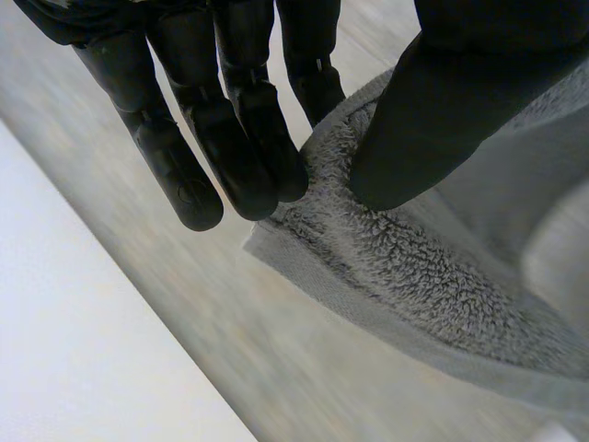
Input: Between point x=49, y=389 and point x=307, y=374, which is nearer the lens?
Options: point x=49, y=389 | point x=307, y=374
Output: point x=49, y=389
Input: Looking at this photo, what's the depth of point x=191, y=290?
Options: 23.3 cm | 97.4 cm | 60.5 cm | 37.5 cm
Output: 60.5 cm
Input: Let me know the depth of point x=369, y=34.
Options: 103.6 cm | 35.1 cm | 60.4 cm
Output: 60.4 cm
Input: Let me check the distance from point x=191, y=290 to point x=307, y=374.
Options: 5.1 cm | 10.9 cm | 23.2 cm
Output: 23.2 cm
